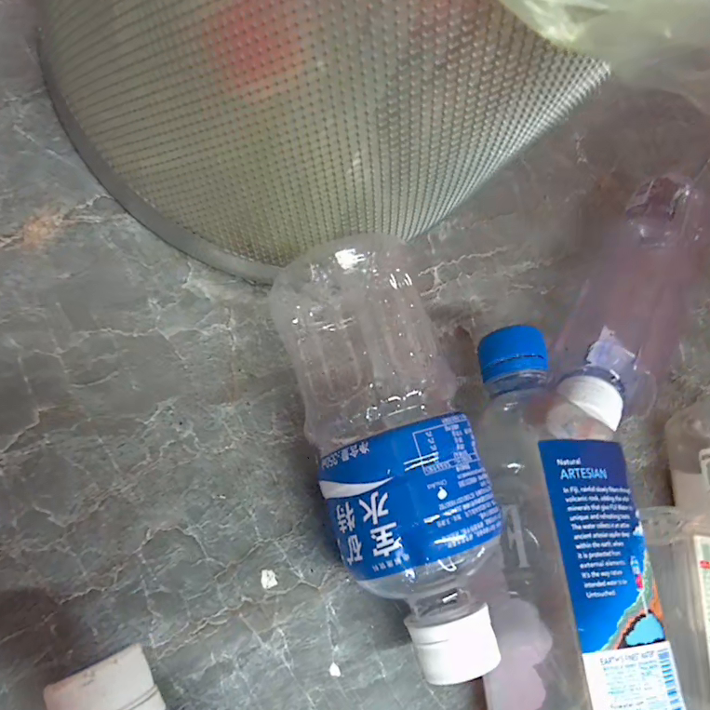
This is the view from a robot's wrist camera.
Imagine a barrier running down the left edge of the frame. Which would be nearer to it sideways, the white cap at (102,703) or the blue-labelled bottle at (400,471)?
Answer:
the white cap
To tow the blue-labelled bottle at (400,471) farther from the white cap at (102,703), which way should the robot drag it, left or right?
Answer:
right
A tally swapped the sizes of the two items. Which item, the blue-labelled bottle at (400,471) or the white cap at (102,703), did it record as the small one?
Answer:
the blue-labelled bottle
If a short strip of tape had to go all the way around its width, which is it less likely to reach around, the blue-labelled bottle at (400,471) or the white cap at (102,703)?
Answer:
the blue-labelled bottle
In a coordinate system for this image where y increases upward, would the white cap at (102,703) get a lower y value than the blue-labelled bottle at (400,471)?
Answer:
yes
